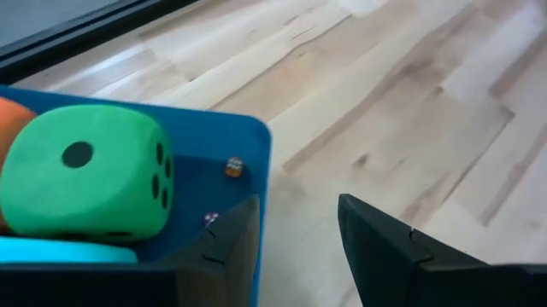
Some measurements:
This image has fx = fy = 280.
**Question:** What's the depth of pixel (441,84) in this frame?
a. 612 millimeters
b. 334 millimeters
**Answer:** b

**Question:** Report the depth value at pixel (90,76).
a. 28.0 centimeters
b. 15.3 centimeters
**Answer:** a

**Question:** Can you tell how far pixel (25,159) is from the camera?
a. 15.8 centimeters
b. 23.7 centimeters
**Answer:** a

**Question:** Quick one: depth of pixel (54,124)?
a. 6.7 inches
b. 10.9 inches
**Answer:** a

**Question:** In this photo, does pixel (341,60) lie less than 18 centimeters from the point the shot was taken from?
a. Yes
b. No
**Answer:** b

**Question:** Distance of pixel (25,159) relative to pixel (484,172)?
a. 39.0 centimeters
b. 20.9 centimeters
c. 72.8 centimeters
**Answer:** a

